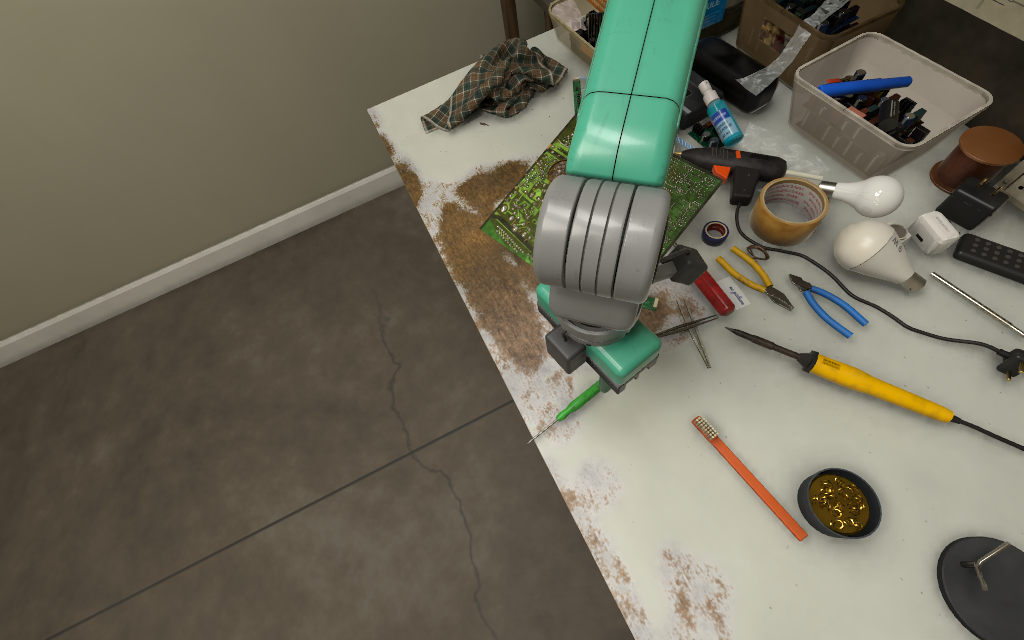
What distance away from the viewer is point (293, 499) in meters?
1.350

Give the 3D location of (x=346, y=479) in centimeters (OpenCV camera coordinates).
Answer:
(-49.3, 47.5, 135.6)

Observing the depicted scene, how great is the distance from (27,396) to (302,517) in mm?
1224

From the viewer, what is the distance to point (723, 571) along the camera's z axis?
0.491 meters

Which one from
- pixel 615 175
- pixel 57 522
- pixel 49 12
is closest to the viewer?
pixel 615 175

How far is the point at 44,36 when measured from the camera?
1.083 m

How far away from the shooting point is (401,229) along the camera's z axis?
5.805 feet

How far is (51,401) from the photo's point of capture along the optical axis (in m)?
1.622

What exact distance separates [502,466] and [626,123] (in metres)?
1.177

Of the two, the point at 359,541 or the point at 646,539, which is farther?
the point at 359,541

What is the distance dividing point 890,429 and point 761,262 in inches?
10.10

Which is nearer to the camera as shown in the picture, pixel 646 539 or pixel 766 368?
pixel 646 539

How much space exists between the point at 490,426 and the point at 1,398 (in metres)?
1.816

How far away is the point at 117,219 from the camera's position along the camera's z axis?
1493 mm

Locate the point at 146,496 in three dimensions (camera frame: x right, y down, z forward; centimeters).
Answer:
(-113.5, 54.8, 141.4)

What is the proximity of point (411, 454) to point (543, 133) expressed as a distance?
3.224 feet

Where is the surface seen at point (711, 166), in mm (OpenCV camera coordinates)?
(315, -242, 718)

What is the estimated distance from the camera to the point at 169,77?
125.3cm

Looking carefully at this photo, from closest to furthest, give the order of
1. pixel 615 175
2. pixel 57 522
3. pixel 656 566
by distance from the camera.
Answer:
pixel 615 175
pixel 656 566
pixel 57 522

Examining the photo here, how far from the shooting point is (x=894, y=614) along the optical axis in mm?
455

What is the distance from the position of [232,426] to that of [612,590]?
1421 mm

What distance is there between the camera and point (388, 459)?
1.366m

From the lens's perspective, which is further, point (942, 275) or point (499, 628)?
point (499, 628)
